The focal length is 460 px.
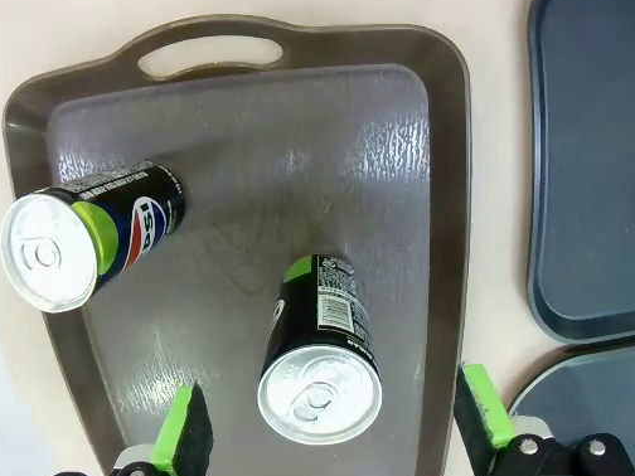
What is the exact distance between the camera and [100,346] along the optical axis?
1.029ft

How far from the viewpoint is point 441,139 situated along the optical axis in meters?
0.257

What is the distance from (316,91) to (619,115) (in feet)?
0.657

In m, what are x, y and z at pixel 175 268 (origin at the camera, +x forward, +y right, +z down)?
(0.291, -0.093, 0.020)

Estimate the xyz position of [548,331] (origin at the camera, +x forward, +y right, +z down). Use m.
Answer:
(0.294, 0.166, 0.066)

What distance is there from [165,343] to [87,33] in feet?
0.723

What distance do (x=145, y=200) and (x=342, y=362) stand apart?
12.3 cm

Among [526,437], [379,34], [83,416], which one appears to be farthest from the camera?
[83,416]

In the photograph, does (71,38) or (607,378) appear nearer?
(71,38)

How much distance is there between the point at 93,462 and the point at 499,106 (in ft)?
1.492

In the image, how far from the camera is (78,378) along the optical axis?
1.005 ft

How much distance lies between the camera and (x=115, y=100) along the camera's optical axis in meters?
0.257

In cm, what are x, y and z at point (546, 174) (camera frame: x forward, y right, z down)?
(26.5, 14.6, -4.1)

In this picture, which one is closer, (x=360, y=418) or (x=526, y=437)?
(x=526, y=437)

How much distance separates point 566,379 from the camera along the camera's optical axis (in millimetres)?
314

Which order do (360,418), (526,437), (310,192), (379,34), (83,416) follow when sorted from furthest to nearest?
(83,416) → (310,192) → (379,34) → (360,418) → (526,437)

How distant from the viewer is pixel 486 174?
270 millimetres

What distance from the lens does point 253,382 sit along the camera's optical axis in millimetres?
317

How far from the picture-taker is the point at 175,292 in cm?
29.6

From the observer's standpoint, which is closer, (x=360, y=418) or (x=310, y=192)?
(x=360, y=418)

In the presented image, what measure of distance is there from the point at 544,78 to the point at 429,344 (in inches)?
7.53

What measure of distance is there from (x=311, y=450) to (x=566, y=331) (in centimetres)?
21.7

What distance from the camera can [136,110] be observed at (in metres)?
0.259
